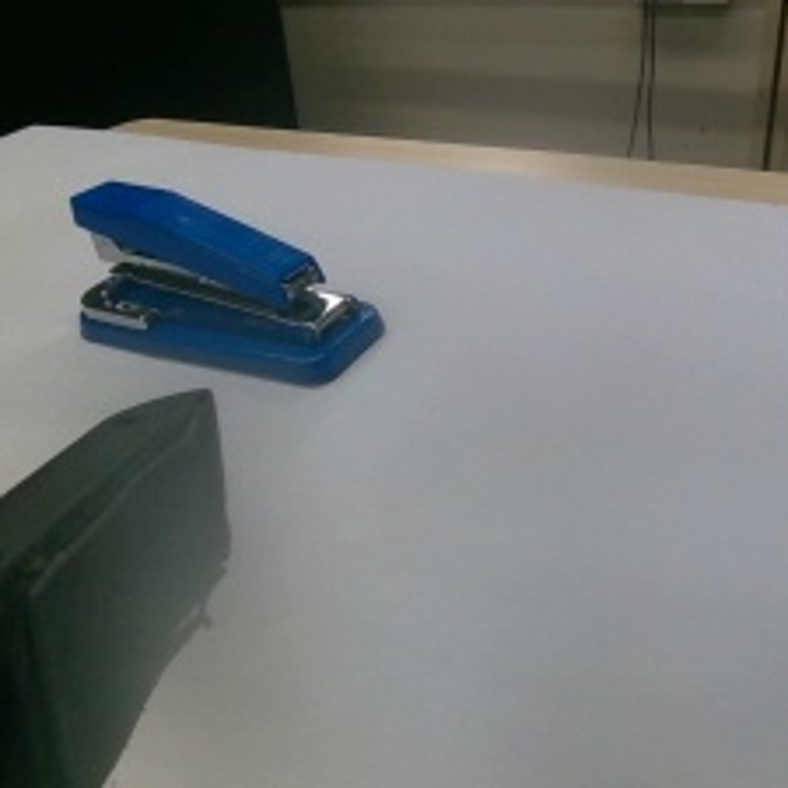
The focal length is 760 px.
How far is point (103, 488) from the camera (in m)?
0.07
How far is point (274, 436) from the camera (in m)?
0.26
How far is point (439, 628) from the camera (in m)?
0.19
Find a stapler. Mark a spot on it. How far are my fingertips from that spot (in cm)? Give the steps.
Where the fingertips would meet: at (569, 425), depth ≈ 11.2 cm
Stapler: at (208, 295), depth ≈ 30.4 cm
Forward = object depth - fingertip depth = 30.4 - 11.2 = 19.2 cm
Right of the fingertips ≈ -12.9 cm
Down from the fingertips ≈ -3.8 cm
Total distance = sqrt(forward^2 + right^2 + down^2) = sqrt(19.2^2 + (-12.9)^2 + (-3.8)^2) = 23.4 cm
